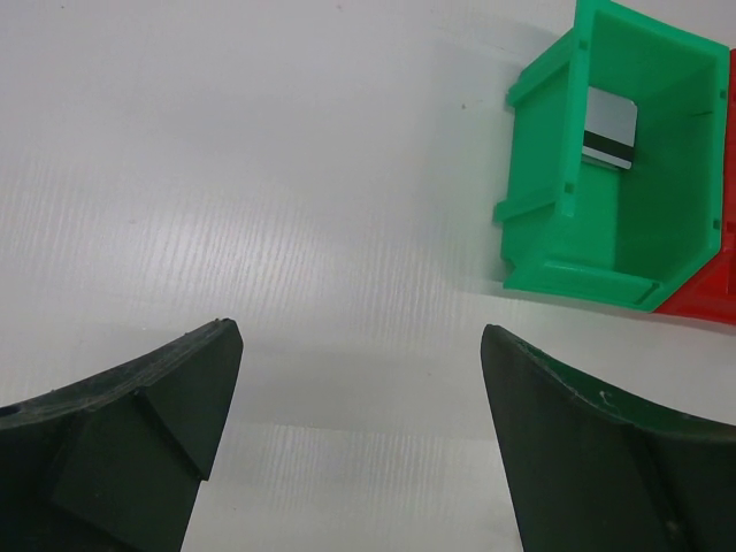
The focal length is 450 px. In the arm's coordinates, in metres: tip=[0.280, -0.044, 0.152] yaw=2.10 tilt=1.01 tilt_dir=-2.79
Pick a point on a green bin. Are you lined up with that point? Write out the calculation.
Green bin: at (564, 230)
Going straight down, the gripper lands at: (307, 325)
Error right in the picture ≈ 0.140 m
Error up in the picture ≈ 0.057 m
Picture right, in the arm's axes = (cos(yaw), sin(yaw)) = (cos(2.10), sin(2.10)) = (-0.505, 0.863)
Picture up, in the arm's axes = (-sin(yaw), cos(yaw)) = (-0.863, -0.505)
Move = error right × picture right + error up × picture up = 0.140 × (-0.505, 0.863) + 0.057 × (-0.863, -0.505) = (-0.120, 0.092) m
Target = tip + move = (0.280, -0.044) + (-0.120, 0.092) = (0.160, 0.048) m
Distance to move = √((-0.120)² + 0.092²) = 0.151 m
Lined up (within 0.02 m)? 0.151 ≥ 0.02, so no
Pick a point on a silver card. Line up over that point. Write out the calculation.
Silver card: at (610, 129)
Going straight down, the gripper lands at: (307, 325)
Error right in the picture ≈ 0.222 m
Error up in the picture ≈ 0.149 m
Picture right, in the arm's axes = (cos(yaw), sin(yaw)) = (cos(2.10), sin(2.10)) = (-0.505, 0.863)
Picture up, in the arm's axes = (-sin(yaw), cos(yaw)) = (-0.863, -0.505)
Move = error right × picture right + error up × picture up = 0.222 × (-0.505, 0.863) + 0.149 × (-0.863, -0.505) = (-0.241, 0.116) m
Target = tip + move = (0.280, -0.044) + (-0.241, 0.116) = (0.039, 0.072) m
Distance to move = √((-0.241)² + 0.116²) = 0.267 m
Lined up before moving (within 0.02 m)? 0.267 ≥ 0.02, so no
